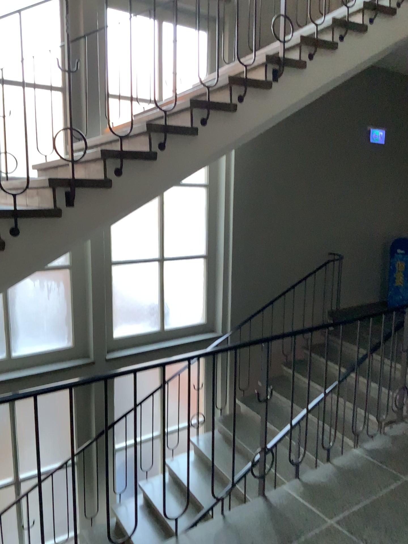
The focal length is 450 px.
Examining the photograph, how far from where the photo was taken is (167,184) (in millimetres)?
2869

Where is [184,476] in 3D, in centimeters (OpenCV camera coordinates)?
(-19, 217, 468)

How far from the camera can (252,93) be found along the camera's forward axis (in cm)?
308

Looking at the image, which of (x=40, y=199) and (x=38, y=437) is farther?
(x=38, y=437)

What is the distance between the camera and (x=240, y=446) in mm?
4746

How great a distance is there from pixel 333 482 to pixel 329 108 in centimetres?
293

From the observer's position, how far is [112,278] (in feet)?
15.9

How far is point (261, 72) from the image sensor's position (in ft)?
9.92

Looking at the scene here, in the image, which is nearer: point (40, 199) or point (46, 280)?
point (40, 199)

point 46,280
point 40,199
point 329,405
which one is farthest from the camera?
point 46,280

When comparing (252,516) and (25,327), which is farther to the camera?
(25,327)

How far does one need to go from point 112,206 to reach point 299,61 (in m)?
1.72

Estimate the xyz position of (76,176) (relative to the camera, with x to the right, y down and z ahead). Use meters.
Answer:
(-0.79, -0.56, 2.82)

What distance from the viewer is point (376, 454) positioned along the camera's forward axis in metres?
3.00

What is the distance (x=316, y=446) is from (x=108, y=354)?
2.28m

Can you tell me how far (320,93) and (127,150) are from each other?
161 centimetres

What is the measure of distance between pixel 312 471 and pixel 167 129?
2307 millimetres

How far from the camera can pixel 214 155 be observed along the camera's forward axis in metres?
2.99

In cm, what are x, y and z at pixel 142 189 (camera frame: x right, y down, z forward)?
(-37, -47, 274)

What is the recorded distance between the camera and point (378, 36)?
11.5 feet

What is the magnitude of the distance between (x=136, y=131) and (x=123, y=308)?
2608 mm

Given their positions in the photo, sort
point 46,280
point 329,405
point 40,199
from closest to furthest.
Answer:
point 40,199, point 329,405, point 46,280

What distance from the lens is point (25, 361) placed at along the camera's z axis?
4336 millimetres
